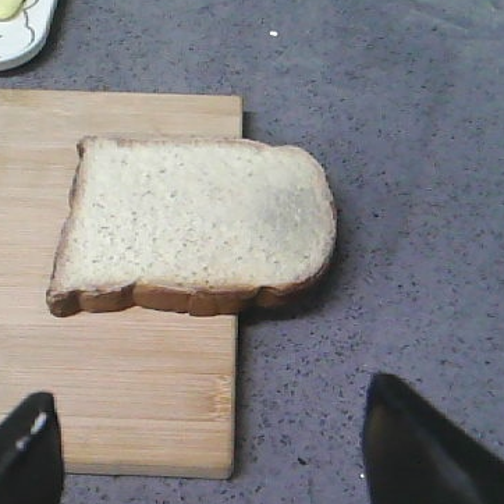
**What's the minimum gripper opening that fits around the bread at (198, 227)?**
Approx. 13.6 cm

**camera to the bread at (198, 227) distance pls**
Approx. 34.5 cm

